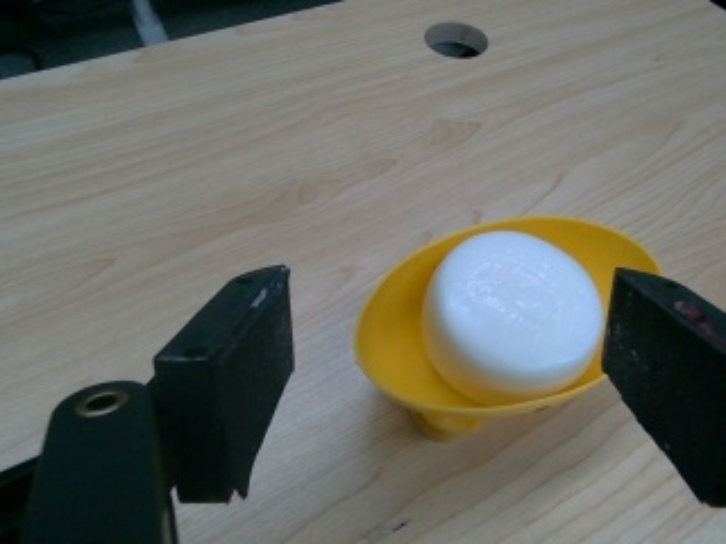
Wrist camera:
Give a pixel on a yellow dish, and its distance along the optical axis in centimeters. (398, 341), 18.8 cm
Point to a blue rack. I can't spot any blue rack.
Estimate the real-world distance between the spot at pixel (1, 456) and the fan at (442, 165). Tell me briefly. I can't find the fan in this picture.
